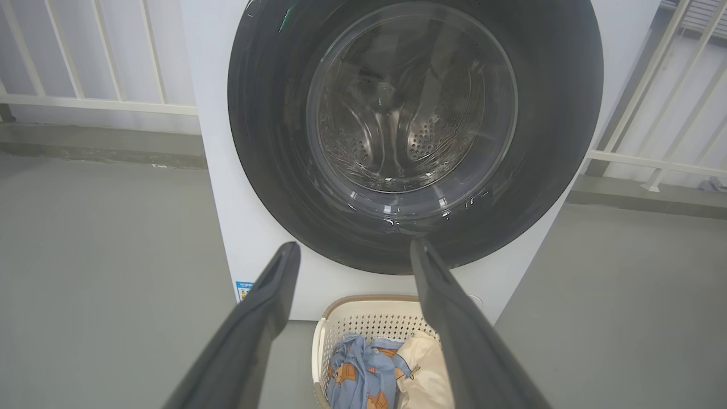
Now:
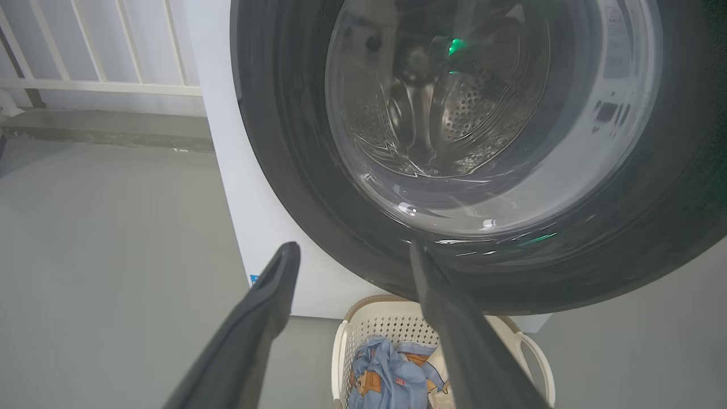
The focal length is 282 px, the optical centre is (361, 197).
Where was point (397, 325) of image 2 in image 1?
[370, 322]
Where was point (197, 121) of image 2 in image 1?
[175, 137]
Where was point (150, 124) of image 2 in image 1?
[128, 140]
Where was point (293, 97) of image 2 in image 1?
[280, 125]
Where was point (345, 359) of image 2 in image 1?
[323, 353]
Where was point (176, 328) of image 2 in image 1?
[162, 335]
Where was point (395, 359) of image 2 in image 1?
[368, 352]
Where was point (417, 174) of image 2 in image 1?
[386, 188]
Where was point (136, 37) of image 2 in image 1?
[117, 57]
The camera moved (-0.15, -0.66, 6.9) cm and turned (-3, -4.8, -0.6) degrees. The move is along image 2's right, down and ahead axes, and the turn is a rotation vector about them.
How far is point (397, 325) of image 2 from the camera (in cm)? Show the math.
Same point in image 1: (370, 322)
Lens distortion: small
Without the rotation = (370, 322) rotated by (3, 4.8, 0.6) degrees = (392, 306)
Disparity in y = 306 - 325 = -19 px
Pixels from centre = 306 - 197 = 109 px
Depth = (focal length × move down - pixels from centre × move ahead) / disparity = (282 × (-0.66) - 109 × 6.9) / (-19) = (-186.12 - 752.1) / (-19) = -938.22 / (-19) = 49.4 cm
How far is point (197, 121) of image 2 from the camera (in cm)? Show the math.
Same point in image 1: (175, 137)
Lens distortion: small
Without the rotation = (175, 137) rotated by (3, 4.8, 0.6) degrees = (206, 123)
Disparity in x = 206 - 197 = 9 px, too small to triangulate
Depth ≈ 123.0 cm
